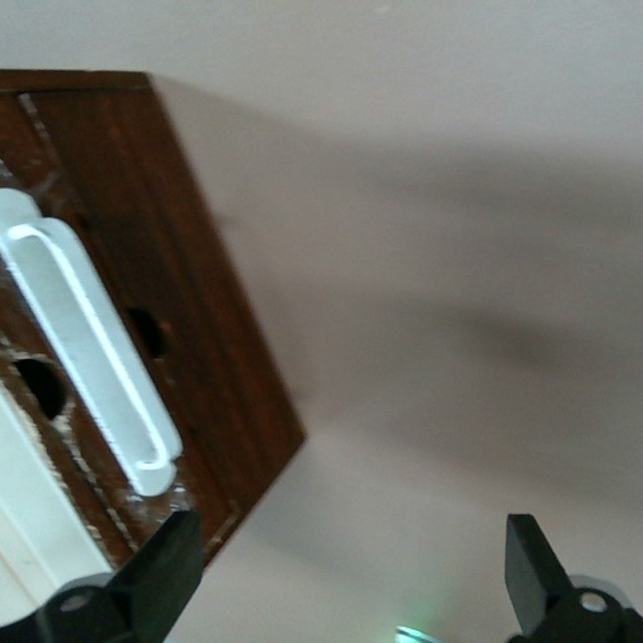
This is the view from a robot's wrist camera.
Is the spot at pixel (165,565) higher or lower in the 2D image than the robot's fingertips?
Lower.
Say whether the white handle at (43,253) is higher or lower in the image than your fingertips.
Higher.
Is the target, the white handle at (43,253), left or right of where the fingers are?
Left.
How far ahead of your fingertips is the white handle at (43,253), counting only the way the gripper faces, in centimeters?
Approx. 14.7 cm.
